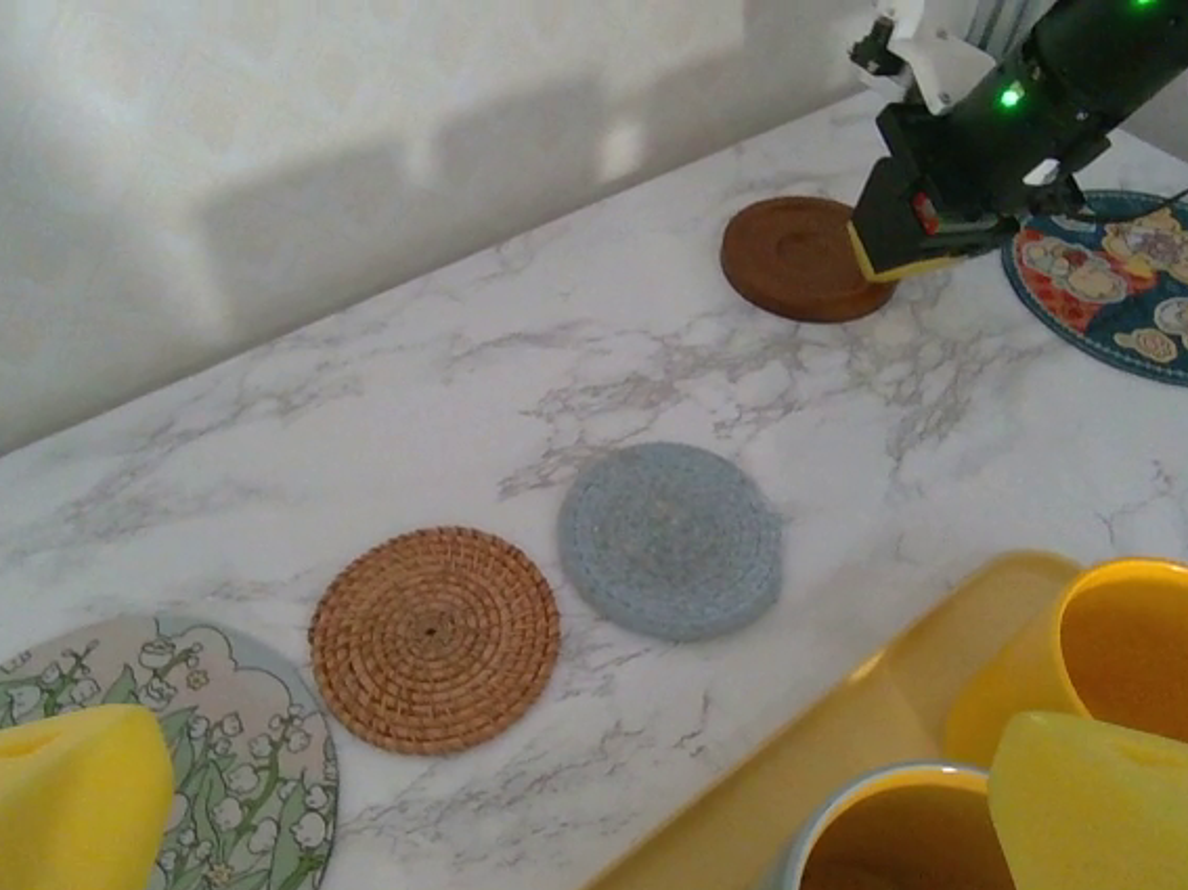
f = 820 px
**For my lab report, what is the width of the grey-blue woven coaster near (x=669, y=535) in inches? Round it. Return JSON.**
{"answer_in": 4}

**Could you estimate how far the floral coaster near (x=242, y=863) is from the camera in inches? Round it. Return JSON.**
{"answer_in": 12}

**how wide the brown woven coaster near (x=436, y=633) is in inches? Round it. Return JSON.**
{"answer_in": 4}

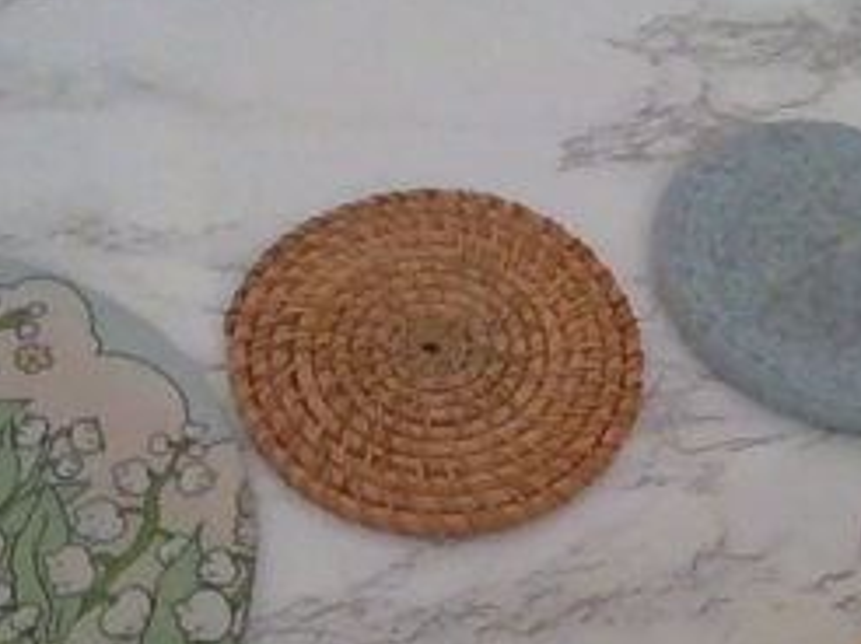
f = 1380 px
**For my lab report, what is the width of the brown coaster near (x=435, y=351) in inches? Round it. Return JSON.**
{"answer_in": 4}

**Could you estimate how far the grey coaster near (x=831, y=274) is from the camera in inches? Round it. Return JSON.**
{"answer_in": 15}

